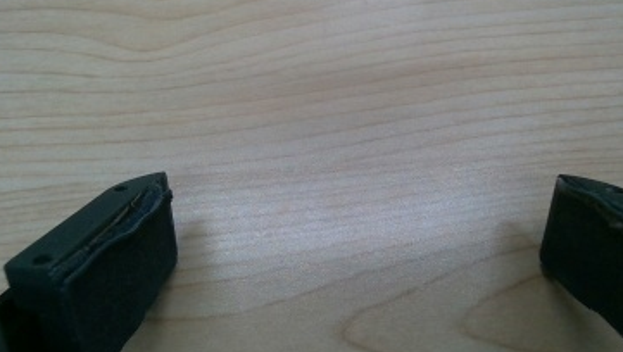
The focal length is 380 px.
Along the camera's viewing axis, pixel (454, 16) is 13 cm out.
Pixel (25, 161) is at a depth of 11 cm.
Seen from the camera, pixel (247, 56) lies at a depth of 13 cm.
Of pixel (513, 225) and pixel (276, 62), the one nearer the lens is pixel (513, 225).
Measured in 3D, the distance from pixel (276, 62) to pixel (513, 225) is 9 cm.
